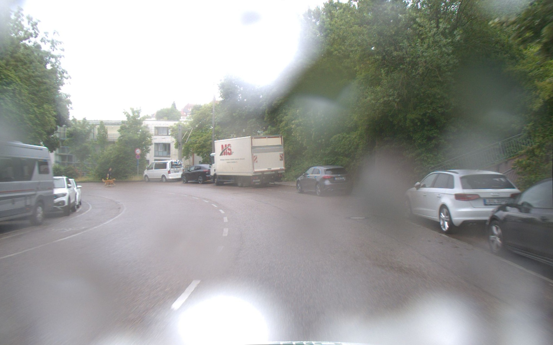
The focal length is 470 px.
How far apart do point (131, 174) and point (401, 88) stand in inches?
1393

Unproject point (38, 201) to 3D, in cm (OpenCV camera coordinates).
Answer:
(-751, 94, 1438)

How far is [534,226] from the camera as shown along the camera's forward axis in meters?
7.12

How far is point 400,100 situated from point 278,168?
12002mm

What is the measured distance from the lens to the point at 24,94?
1937 centimetres

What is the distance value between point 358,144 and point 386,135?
418 centimetres

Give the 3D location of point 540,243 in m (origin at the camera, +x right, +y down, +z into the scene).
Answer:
(3.87, 1.06, 6.93)

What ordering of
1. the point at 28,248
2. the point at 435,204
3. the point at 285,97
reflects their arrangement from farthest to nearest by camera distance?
the point at 285,97
the point at 435,204
the point at 28,248

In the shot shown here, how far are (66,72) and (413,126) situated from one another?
17954 mm

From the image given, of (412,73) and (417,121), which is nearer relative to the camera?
(412,73)

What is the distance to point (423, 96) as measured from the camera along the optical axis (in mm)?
20941

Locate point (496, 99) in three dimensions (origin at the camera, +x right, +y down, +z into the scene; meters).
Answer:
(9.48, -2.97, 20.48)

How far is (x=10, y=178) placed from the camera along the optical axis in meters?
12.7

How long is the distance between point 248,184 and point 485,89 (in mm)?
17508

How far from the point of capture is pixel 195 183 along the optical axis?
40.2 metres

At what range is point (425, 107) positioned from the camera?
66.5 ft

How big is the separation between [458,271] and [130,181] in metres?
44.8

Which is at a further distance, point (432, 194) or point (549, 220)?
point (432, 194)

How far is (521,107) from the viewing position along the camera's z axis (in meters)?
14.9

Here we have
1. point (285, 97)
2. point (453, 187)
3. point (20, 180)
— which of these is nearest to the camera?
point (453, 187)

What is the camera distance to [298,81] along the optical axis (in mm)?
38910

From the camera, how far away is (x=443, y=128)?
21391 millimetres

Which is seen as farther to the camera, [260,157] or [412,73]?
[260,157]
